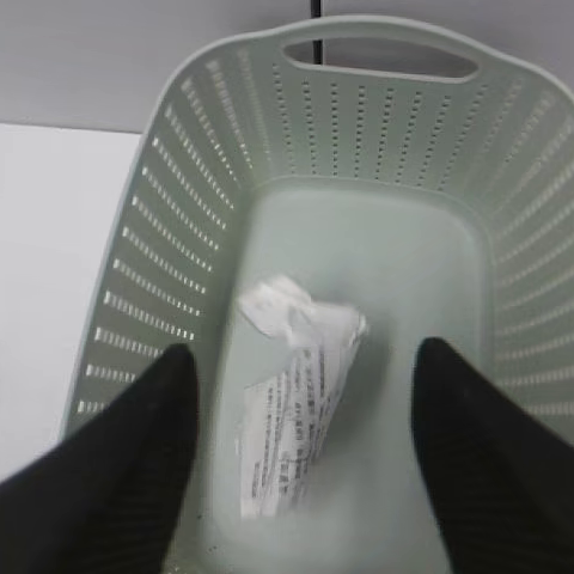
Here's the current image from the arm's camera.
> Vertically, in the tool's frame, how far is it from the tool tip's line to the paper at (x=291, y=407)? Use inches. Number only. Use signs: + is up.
-3.3
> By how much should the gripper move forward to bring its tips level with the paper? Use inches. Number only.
4.0
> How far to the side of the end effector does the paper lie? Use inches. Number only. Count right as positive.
-0.2
